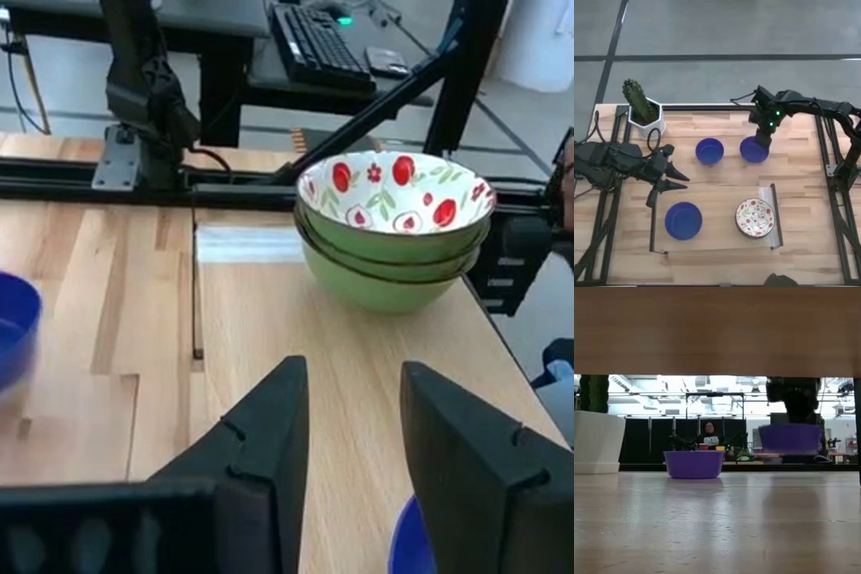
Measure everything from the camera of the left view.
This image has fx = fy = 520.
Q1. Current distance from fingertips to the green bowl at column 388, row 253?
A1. 6.9 in.

